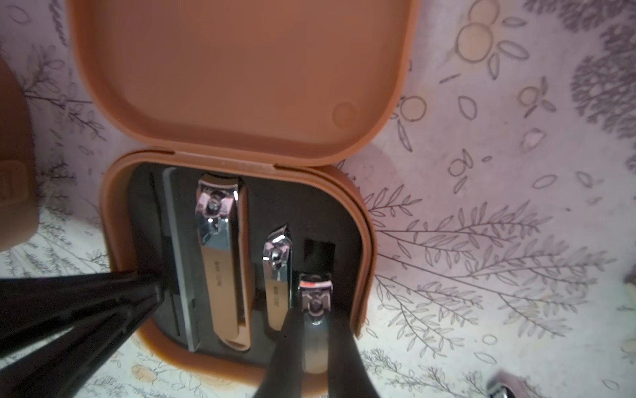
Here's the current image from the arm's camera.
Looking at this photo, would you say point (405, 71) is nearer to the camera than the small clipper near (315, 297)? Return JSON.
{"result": true}
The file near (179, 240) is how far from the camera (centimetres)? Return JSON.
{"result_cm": 9.6}
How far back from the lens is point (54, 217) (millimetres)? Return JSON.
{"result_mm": 121}
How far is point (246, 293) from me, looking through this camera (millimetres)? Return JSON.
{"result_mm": 99}
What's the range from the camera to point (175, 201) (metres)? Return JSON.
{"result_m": 0.090}
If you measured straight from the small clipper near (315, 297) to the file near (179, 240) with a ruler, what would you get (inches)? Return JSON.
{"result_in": 2.4}
